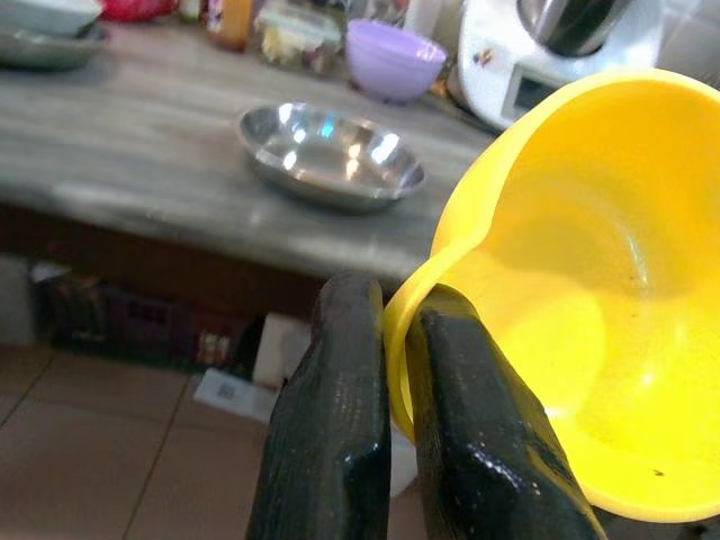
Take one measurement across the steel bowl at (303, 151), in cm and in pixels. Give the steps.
Real size ≈ 15.2 cm
Edge pixels: (239, 134), (422, 183)
Size in pixels = sqrt((422 - 239)^2 + (183 - 134)^2) = 189 px
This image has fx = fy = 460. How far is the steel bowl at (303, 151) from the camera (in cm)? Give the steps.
Distance from the camera = focal length * real size / size in pixels = 460 * 15.2 / 189 = 37.0 cm
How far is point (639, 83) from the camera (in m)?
0.098
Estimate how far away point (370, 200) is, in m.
0.339
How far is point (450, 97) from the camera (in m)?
0.752
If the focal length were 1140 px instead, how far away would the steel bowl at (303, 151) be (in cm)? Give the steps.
Distance from the camera = focal length * real size / size in pixels = 1140 * 15.2 / 189 = 91.7 cm
